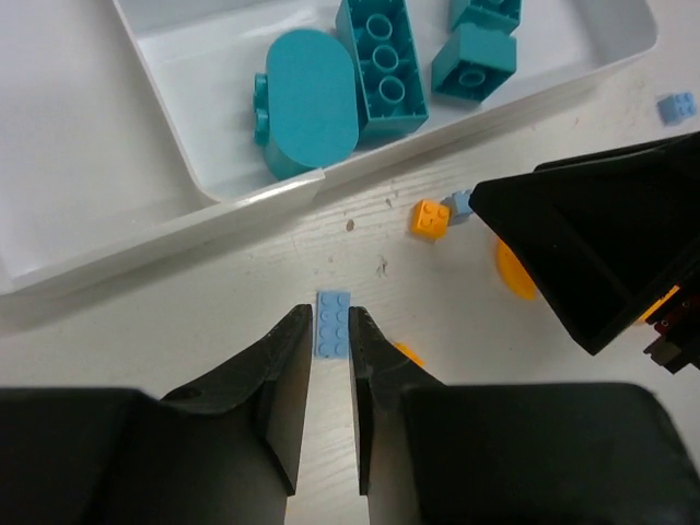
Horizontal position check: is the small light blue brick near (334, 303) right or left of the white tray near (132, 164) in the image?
Right.

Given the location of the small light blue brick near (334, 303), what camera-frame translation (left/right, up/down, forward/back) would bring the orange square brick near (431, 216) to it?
Left by 0.049 m, down by 0.043 m, back by 0.008 m.

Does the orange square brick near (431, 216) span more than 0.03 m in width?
No.

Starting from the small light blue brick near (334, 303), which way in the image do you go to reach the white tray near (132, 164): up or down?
Up.

